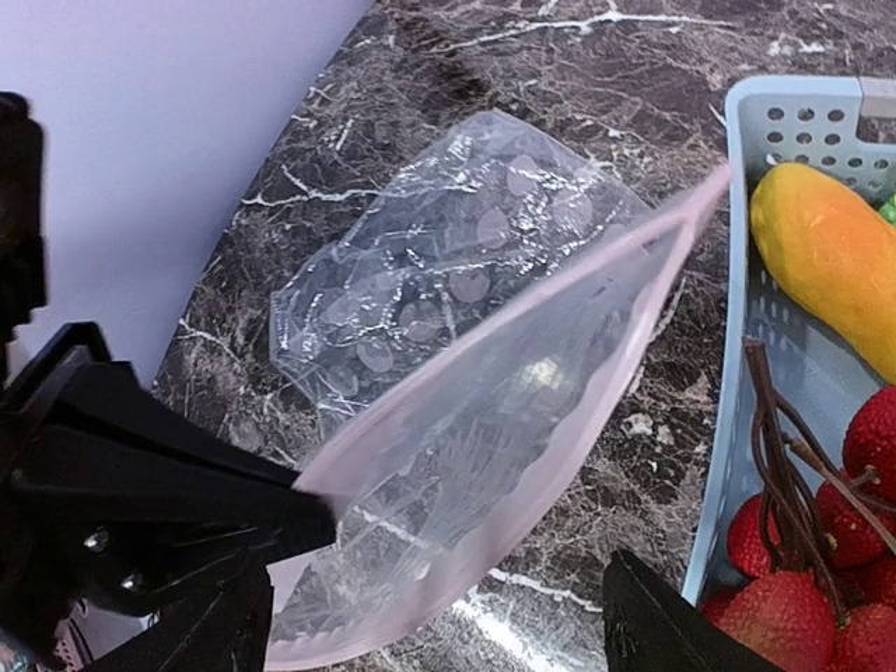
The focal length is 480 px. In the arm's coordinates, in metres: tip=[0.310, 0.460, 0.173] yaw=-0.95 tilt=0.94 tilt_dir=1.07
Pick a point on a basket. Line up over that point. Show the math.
Basket: at (801, 119)
Going straight down, the gripper lands at: (598, 534)
Offset right in the image ~ 0.138 m
Offset up in the image ~ 0.160 m
Image right, in the arm's axes = (cos(yaw), sin(yaw)) = (cos(-0.95), sin(-0.95)) = (0.582, -0.813)
Image up, in the arm's axes = (-sin(yaw), cos(yaw)) = (0.813, 0.582)
Move = offset right * image right + offset up * image up = 0.138 * (0.582, -0.813) + 0.160 * (0.813, 0.582) = (0.210, -0.019) m
Goal = tip + move = (0.310, 0.460) + (0.210, -0.019) = (0.520, 0.441) m
Distance to move = sqrt(0.210**2 + (-0.019)**2) = 0.211 m
Already lined up (within 0.02 m)? 0.211 >= 0.02, so no
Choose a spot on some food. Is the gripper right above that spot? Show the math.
Food: at (826, 245)
Going straight down, the gripper lands at: (598, 534)
Offset right in the image ~ 0.129 m
Offset up in the image ~ 0.105 m
Image right, in the arm's axes = (cos(yaw), sin(yaw)) = (cos(-0.95), sin(-0.95)) = (0.582, -0.813)
Image up, in the arm's axes = (-sin(yaw), cos(yaw)) = (0.813, 0.582)
Move = offset right * image right + offset up * image up = 0.129 * (0.582, -0.813) + 0.105 * (0.813, 0.582) = (0.160, -0.044) m
Goal = tip + move = (0.310, 0.460) + (0.160, -0.044) = (0.470, 0.416) m
Distance to move = sqrt(0.160**2 + (-0.044)**2) = 0.166 m
Lined up (within 0.02 m)? 0.166 >= 0.02, so no
